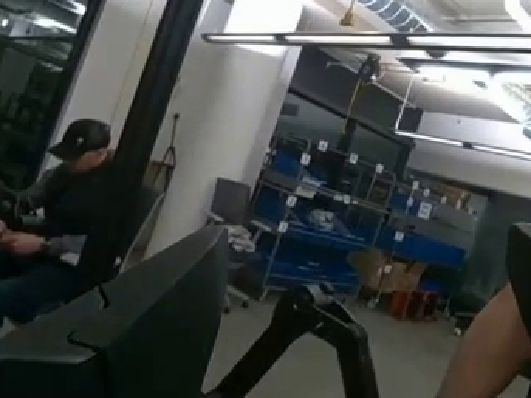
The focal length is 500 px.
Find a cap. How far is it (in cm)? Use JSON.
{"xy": [87, 132], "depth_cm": 237.5}
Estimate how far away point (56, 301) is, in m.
2.164
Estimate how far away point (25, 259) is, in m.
2.281
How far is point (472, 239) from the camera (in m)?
5.681
